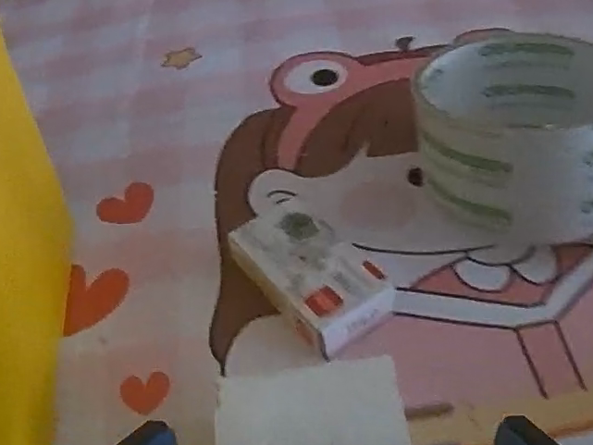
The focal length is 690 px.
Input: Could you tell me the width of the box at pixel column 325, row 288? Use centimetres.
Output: Maybe 3.2 centimetres.
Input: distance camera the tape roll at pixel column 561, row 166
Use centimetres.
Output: Approximately 20.9 centimetres.
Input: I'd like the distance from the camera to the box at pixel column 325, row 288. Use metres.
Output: It's about 0.220 metres away.
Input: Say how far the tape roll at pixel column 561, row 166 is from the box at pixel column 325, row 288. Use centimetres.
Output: It comes to 8.4 centimetres.
